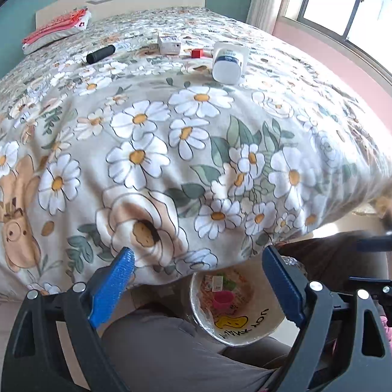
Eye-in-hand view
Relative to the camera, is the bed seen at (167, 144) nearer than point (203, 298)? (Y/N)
Y
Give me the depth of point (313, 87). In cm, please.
32.2
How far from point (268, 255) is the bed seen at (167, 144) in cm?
13.9
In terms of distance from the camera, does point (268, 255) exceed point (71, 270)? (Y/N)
N
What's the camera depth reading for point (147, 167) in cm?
17.0
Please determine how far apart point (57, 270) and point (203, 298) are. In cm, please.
50.2
